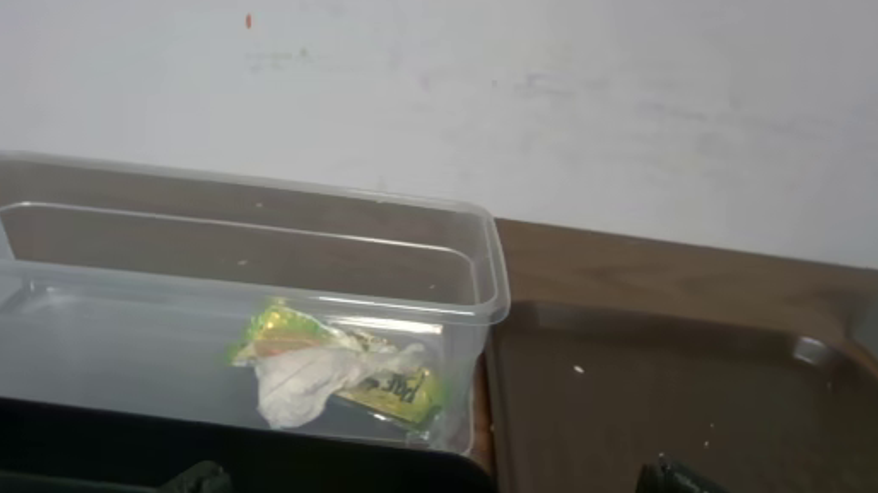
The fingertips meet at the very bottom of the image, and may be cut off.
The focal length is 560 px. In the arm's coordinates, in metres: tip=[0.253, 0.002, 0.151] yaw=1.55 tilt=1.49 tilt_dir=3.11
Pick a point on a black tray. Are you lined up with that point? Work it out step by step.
Black tray: pixel (2, 463)
Going straight down, the gripper lands: below the picture
Error right in the picture ≈ -0.188 m
Error up in the picture ≈ 0.123 m
Picture right, in the arm's axes = (cos(yaw), sin(yaw)) = (cos(1.55), sin(1.55)) = (0.021, 1.000)
Picture up, in the arm's axes = (-sin(yaw), cos(yaw)) = (-1.000, 0.021)
Move = error right × picture right + error up × picture up = -0.188 × (0.021, 1.000) + 0.123 × (-1.000, 0.021) = (-0.127, -0.185) m
Target = tip + move = (0.253, 0.002) + (-0.127, -0.185) = (0.126, -0.183) m
Distance to move = √((-0.127)² + (-0.185)²) = 0.224 m
Lined up (within 0.02 m)? 0.224 ≥ 0.02, so no
